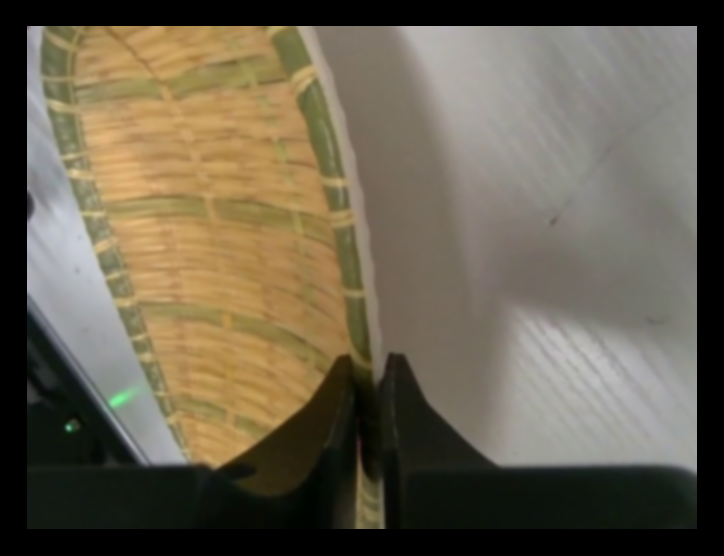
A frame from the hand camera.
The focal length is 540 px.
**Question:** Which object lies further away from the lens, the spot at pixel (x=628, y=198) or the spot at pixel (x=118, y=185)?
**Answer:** the spot at pixel (x=118, y=185)

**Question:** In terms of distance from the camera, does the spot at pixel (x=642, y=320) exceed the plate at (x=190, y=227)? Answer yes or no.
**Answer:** no

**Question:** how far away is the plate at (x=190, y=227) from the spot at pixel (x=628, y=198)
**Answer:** 15.4 cm

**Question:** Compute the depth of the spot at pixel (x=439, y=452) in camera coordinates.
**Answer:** 7.9 cm

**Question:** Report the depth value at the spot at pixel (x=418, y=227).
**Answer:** 16.7 cm

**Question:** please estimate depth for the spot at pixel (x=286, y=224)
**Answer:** 18.1 cm

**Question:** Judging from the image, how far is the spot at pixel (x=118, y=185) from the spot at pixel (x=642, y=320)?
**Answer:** 19.7 cm

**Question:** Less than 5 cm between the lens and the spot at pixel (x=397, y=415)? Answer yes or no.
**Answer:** no

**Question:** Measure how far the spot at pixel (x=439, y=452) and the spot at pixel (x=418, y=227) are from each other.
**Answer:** 9.8 cm

